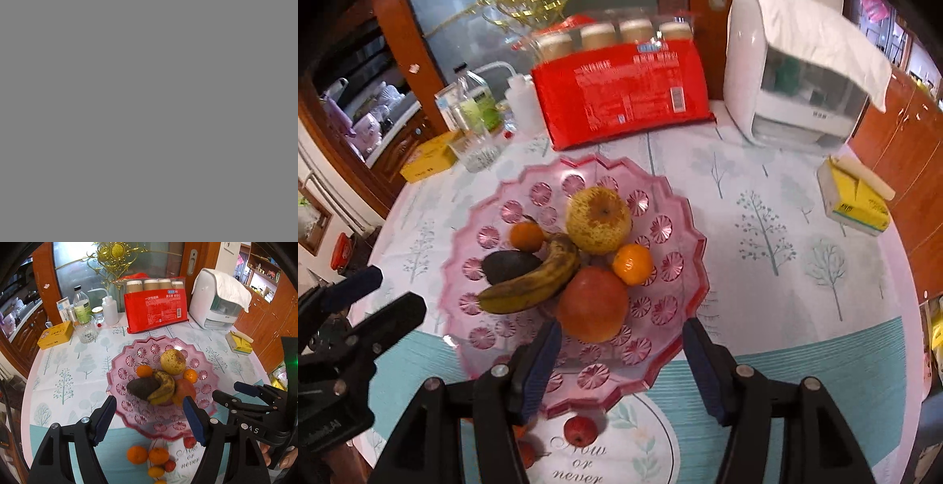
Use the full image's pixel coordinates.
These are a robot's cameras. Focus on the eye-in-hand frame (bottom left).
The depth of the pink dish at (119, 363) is 28.2 cm.
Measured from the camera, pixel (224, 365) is 37.8 cm away.
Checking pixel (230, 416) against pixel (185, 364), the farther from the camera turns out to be pixel (185, 364).
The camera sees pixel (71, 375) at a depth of 31.5 cm.
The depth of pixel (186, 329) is 47.6 cm.
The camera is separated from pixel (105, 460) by 19.6 cm.
